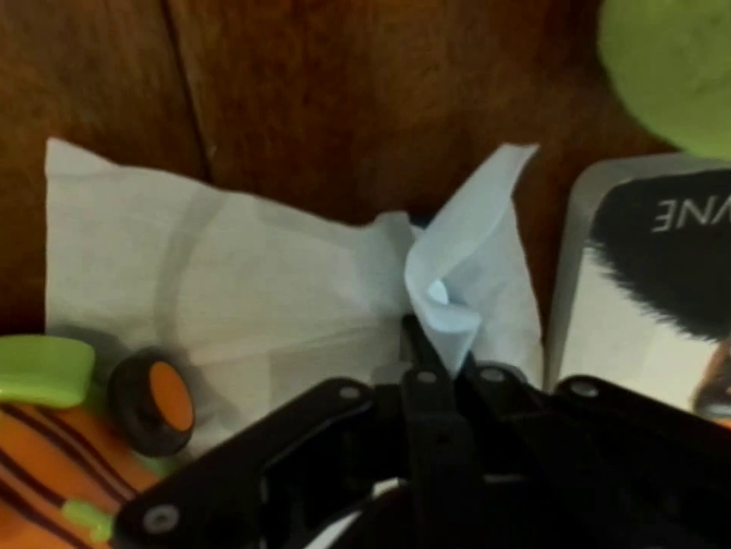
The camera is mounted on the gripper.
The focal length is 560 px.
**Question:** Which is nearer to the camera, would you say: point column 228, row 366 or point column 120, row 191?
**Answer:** point column 120, row 191

